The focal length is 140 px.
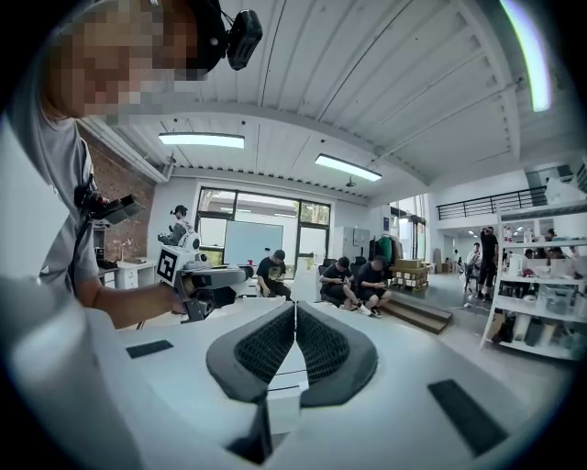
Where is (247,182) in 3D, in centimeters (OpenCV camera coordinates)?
(-108.0, -122.9, 306.4)

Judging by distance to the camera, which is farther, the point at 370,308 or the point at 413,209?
the point at 413,209

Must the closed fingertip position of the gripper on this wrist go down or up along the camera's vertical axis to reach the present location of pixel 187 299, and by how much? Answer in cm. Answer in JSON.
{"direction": "down", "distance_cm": 6.7}

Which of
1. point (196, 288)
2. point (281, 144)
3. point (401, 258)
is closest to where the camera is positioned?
point (196, 288)

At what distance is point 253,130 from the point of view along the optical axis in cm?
171.5

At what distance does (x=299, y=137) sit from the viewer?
6.031 ft

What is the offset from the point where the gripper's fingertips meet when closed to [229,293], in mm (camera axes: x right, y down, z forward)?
(-126, 70, 157)

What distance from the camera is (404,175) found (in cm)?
237.2

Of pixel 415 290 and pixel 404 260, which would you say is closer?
pixel 415 290

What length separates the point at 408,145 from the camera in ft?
5.079

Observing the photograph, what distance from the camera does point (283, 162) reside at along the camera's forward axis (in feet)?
8.494

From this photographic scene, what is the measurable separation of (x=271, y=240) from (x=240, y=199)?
139.9cm

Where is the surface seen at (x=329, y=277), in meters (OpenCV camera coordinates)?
(0.641, 0.758, 2.338)

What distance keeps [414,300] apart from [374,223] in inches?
102.09

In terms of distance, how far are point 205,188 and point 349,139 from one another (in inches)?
131.80

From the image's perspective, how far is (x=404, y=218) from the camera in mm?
4949

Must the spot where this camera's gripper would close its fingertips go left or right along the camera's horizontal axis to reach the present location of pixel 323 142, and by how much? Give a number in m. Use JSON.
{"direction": "right", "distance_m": 0.473}

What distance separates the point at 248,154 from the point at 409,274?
15.386 feet

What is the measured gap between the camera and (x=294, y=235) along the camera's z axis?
372.3cm

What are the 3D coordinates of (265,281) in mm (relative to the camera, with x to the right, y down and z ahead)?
(-453, 767, 2188)

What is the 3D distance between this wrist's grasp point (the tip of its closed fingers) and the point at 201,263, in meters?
0.240

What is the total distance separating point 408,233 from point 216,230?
667.9 centimetres

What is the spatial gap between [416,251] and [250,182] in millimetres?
7397

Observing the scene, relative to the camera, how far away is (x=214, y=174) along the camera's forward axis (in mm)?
2834

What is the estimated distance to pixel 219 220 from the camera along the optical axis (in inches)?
126.71

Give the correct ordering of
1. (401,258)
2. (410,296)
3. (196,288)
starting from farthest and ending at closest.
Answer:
(401,258) → (410,296) → (196,288)

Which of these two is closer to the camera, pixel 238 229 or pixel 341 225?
pixel 238 229
